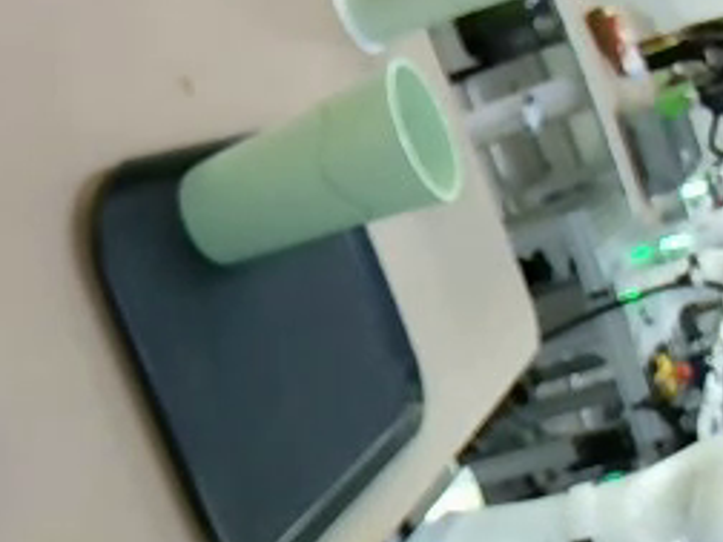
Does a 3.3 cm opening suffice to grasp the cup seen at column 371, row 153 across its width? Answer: no
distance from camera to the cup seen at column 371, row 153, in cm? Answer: 56.3
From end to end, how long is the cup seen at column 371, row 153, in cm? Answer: 17.3
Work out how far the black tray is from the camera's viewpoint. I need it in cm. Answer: 69.4
